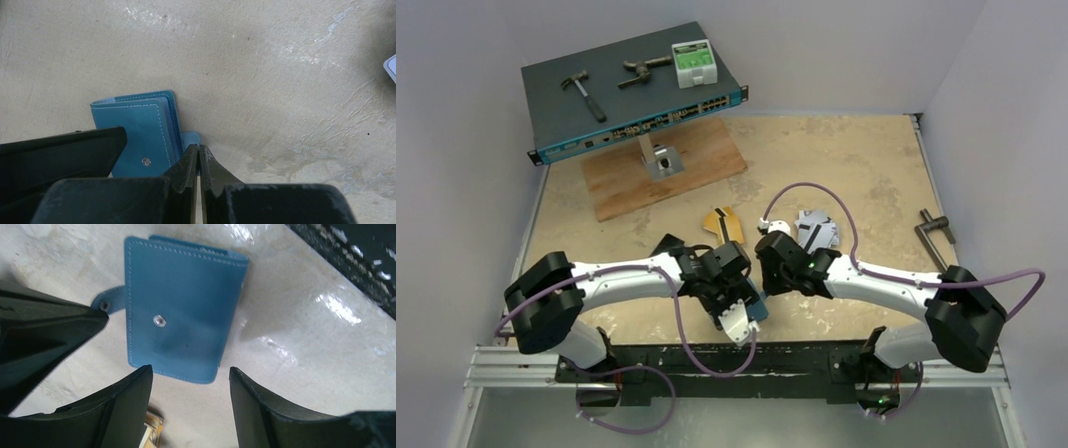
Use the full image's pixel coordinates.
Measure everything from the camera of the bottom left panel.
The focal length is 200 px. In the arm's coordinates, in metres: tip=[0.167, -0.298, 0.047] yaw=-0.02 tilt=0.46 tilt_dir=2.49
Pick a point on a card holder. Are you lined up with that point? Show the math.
Card holder: pixel (182, 313)
Spot straight below the gripper: (195, 362)
Offset right in the picture ≈ -0.010 m
Offset up in the picture ≈ 0.041 m
Picture right, in the arm's axes = (cos(yaw), sin(yaw)) = (cos(-0.02), sin(-0.02)) = (1.000, -0.020)
Picture up, in the arm's axes = (-sin(yaw), cos(yaw)) = (0.020, 1.000)
Move = offset right * picture right + offset up * picture up = -0.010 * (1.000, -0.020) + 0.041 * (0.020, 1.000) = (-0.009, 0.041) m
Goal = tip + move = (0.167, -0.298) + (-0.009, 0.041) = (0.158, -0.257) m
Length of the move = sqrt((-0.009)^2 + 0.041^2) = 0.042 m
Lined up (within 0.02 m)? 0.042 >= 0.02, so no
